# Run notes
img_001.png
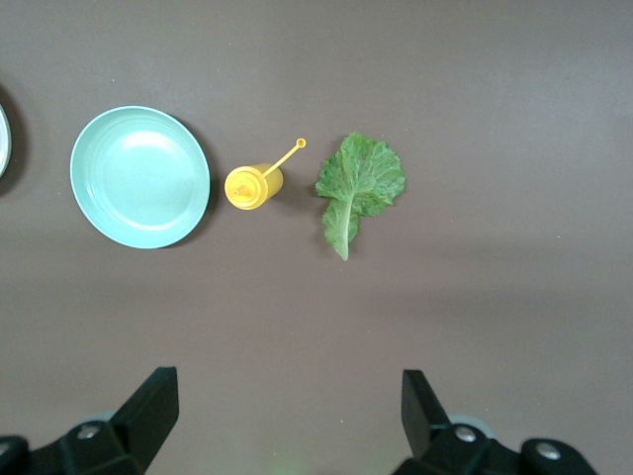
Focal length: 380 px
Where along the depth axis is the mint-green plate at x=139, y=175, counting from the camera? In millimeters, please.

552mm.

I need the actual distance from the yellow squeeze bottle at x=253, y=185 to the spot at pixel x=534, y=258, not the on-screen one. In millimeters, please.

433mm.

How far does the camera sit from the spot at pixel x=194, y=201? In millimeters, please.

553mm.

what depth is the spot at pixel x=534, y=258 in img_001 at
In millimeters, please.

568mm.

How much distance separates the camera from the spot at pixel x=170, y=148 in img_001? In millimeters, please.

541mm.

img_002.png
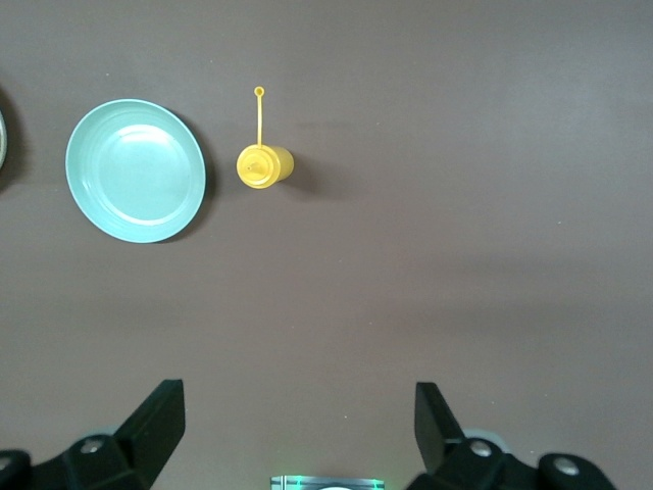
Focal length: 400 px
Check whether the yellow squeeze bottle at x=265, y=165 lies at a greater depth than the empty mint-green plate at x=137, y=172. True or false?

False.

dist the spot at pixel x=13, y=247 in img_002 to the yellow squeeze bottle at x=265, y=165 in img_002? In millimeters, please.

469mm.

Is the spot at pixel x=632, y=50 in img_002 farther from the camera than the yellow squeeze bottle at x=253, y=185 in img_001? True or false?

True.

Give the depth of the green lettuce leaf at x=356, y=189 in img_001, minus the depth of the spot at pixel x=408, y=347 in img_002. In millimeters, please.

-88mm.

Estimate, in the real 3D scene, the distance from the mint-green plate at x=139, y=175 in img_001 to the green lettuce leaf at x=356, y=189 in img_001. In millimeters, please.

313mm.

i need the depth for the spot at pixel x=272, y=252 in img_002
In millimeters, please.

593mm.

